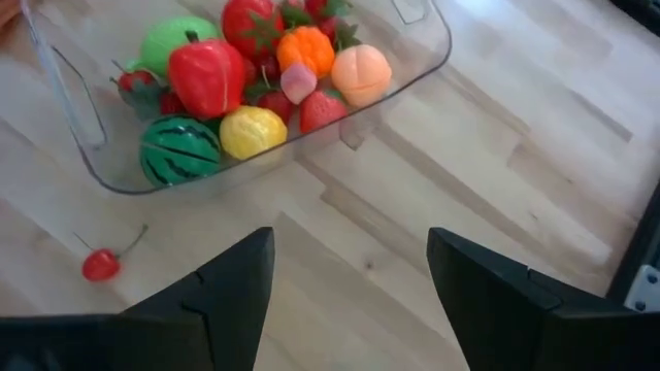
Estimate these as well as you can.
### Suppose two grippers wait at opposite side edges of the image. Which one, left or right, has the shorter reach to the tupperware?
left

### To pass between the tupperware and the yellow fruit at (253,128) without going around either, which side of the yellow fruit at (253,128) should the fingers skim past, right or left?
left

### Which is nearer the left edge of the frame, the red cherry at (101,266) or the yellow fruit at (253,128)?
the red cherry

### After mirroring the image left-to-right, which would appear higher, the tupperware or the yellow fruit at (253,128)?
the tupperware

